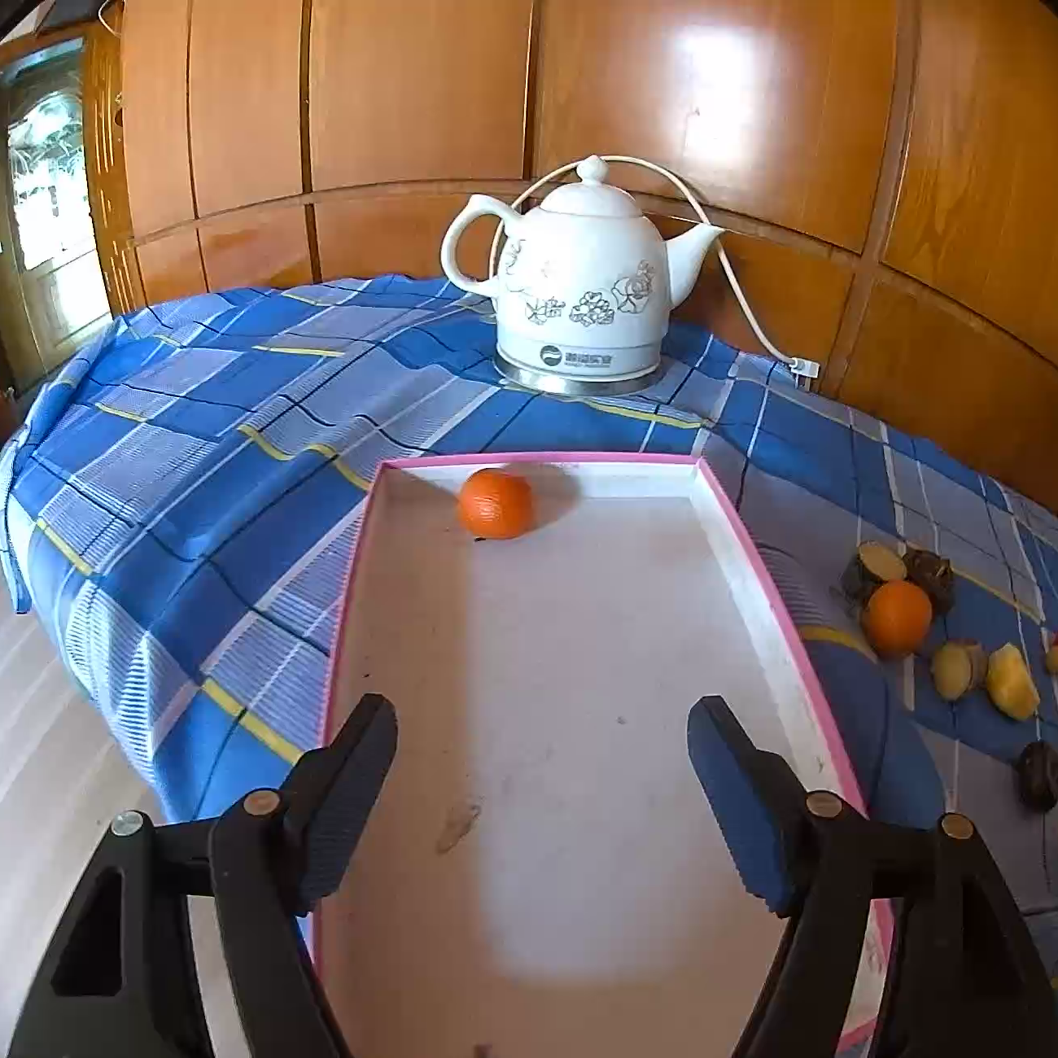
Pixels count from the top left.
> How wide should I open the fingers to get around the tangerine near (496, 509)?
It's about 36 millimetres across.
> which of the tray and the kettle does the camera see from farther away
The farther one is the kettle.
